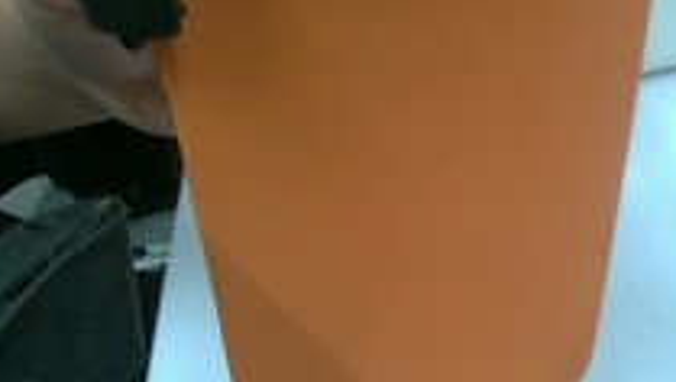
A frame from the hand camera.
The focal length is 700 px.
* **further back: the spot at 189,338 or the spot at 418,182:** spot at 189,338
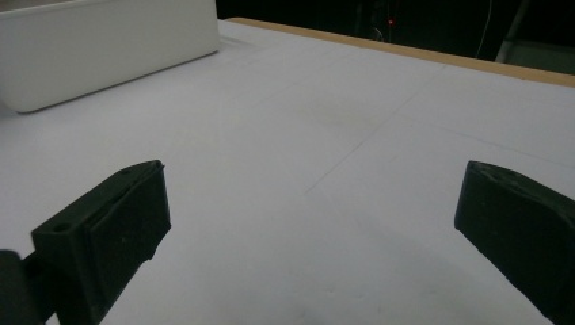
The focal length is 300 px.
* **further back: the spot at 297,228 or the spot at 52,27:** spot at 52,27
